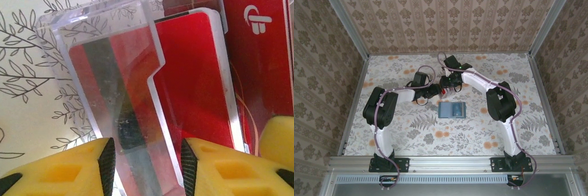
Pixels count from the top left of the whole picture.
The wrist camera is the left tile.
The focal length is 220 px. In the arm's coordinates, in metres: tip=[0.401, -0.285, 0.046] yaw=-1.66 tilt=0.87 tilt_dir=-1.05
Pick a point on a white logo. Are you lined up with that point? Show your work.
White logo: at (259, 21)
Where the gripper would land if it went straight down: (144, 146)
Offset right in the image ≈ 0.018 m
Offset up in the image ≈ 0.050 m
Image right, in the arm's axes = (cos(yaw), sin(yaw)) = (cos(-1.66), sin(-1.66)) = (-0.089, -0.996)
Image up, in the arm's axes = (-sin(yaw), cos(yaw)) = (0.996, -0.089)
Move = offset right × image right + offset up × image up = 0.018 × (-0.089, -0.996) + 0.050 × (0.996, -0.089) = (0.048, -0.022) m
New position = tip + move = (0.401, -0.285) + (0.048, -0.022) = (0.449, -0.307) m
Length of the move = √(0.048² + (-0.022)²) = 0.053 m
Lined up (within 0.02 m)? 0.053 ≥ 0.02, so no
